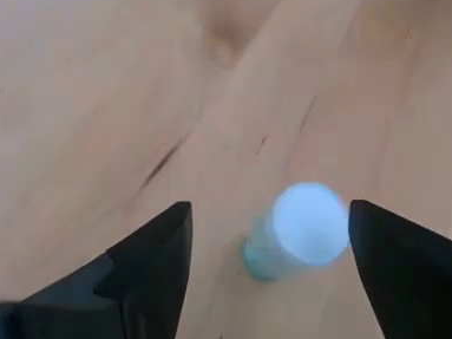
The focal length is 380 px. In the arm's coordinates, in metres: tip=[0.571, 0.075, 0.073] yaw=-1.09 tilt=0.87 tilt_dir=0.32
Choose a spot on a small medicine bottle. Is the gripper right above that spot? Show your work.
Small medicine bottle: pixel (296, 234)
Where the gripper would land: (266, 235)
Gap right in the image: about 0.009 m
Gap up in the image: about 0.000 m
Image right, in the arm's axes = (cos(yaw), sin(yaw)) = (cos(-1.09), sin(-1.09)) = (0.462, -0.887)
Image up, in the arm's axes = (-sin(yaw), cos(yaw)) = (0.887, 0.462)
Move = gap right * image right + gap up * image up = 0.009 * (0.462, -0.887) + 0.000 * (0.887, 0.462) = (0.004, -0.008) m
Goal = tip + move = (0.571, 0.075) + (0.004, -0.008) = (0.575, 0.067) m
Distance to move = sqrt(0.004^2 + (-0.008)^2) = 0.009 m
Lined up (within 0.02 m)? 0.009 < 0.02, so yes
